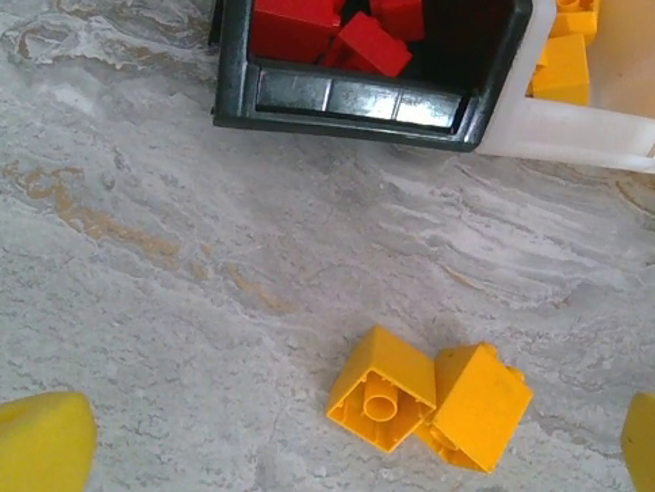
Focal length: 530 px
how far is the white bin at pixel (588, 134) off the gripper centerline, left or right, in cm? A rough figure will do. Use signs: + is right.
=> 11
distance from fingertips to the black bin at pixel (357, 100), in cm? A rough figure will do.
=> 15
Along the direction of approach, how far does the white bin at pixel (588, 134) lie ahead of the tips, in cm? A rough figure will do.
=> 19
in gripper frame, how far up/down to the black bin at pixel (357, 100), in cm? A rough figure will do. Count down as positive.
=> -2
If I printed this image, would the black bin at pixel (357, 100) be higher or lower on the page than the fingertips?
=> higher
